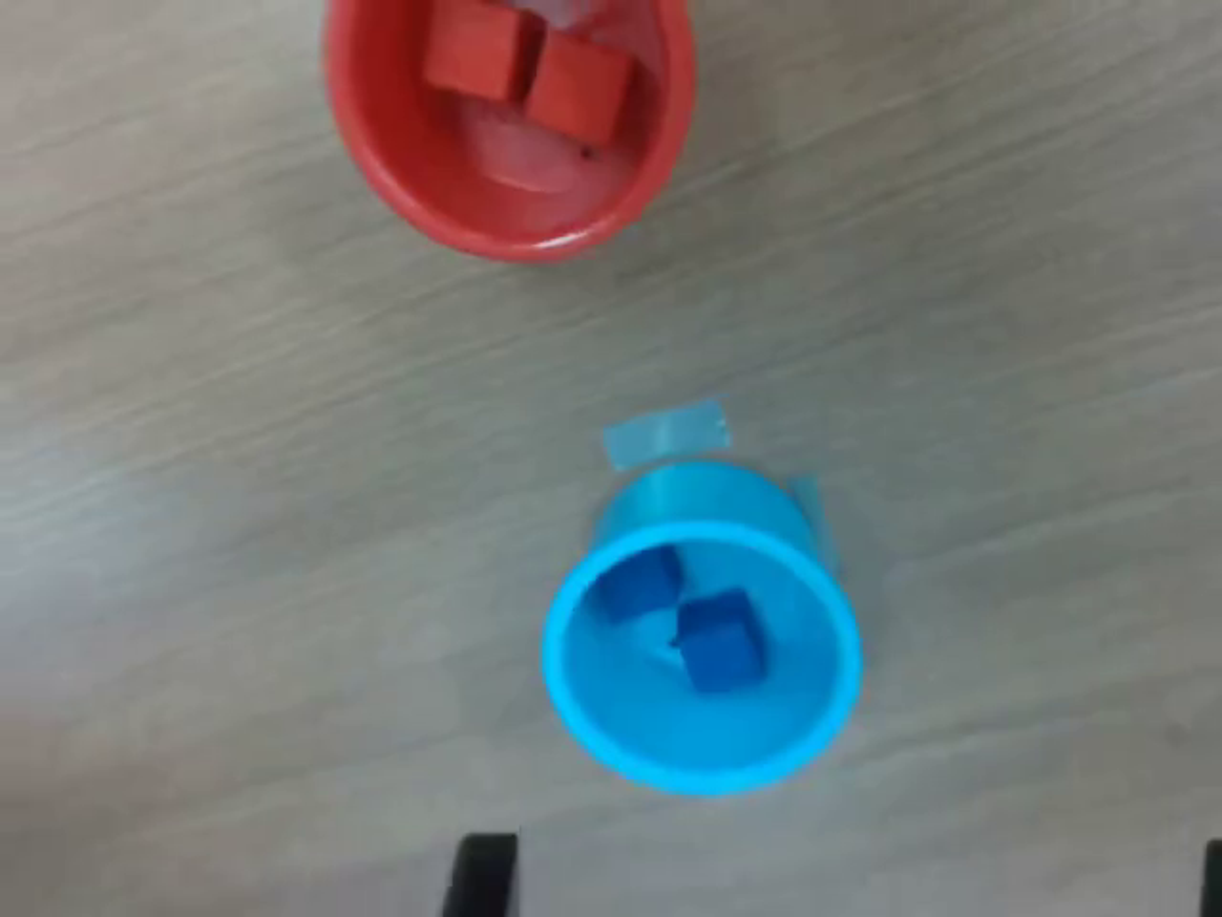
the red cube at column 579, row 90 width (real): 1.0 inches
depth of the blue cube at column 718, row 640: 15.9 inches
